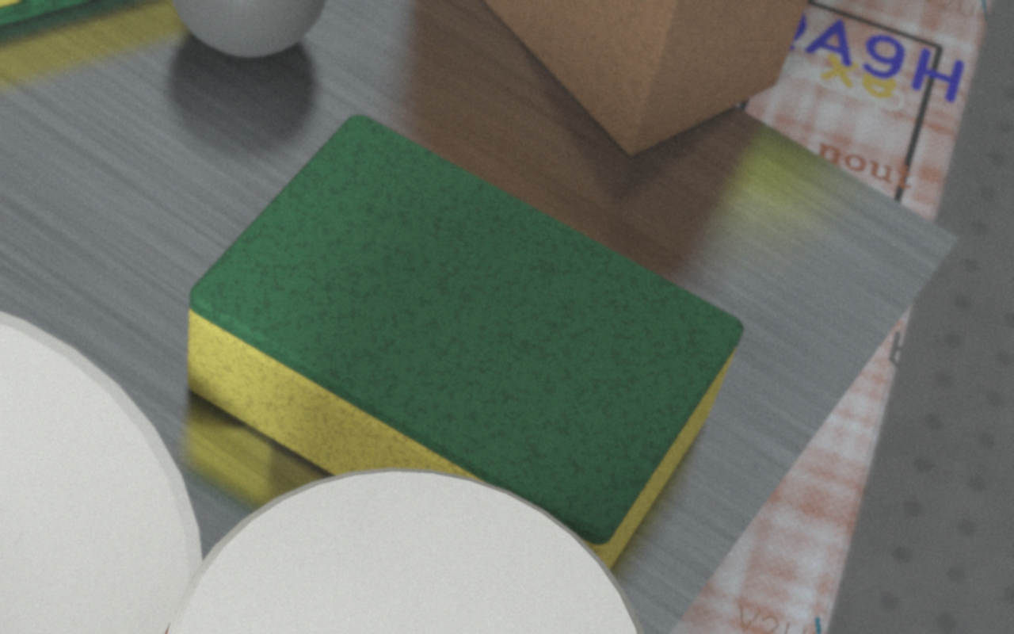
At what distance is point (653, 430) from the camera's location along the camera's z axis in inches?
16.94

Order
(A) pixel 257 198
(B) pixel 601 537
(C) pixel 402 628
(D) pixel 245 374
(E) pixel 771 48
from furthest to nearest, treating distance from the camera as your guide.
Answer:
(E) pixel 771 48 > (A) pixel 257 198 > (D) pixel 245 374 > (B) pixel 601 537 > (C) pixel 402 628

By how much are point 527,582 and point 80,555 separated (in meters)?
0.141

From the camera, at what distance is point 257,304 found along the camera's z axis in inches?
17.11

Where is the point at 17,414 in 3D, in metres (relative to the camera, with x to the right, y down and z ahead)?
(-0.108, 0.022, 0.431)

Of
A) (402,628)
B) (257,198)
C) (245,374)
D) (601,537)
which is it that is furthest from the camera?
(257,198)

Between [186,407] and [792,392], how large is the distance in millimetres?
150

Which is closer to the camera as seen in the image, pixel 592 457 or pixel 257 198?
pixel 592 457

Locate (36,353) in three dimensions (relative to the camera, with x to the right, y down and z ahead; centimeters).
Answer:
(-10.3, 0.8, 42.7)

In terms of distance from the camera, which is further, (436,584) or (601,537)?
(601,537)

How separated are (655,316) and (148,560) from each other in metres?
0.127

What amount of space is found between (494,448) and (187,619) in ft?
0.419

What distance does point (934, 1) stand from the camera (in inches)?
23.05

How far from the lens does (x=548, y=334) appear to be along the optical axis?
0.442 meters

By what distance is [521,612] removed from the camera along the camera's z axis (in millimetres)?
313

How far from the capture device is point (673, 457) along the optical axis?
1.483 feet

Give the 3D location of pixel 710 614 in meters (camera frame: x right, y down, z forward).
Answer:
(0.047, 0.068, 0.448)

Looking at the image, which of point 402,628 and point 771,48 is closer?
point 402,628

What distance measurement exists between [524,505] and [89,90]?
23.8cm

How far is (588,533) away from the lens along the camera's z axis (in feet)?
1.359

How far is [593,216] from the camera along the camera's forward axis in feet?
1.687

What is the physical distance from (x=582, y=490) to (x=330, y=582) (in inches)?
4.55

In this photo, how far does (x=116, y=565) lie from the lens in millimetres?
415
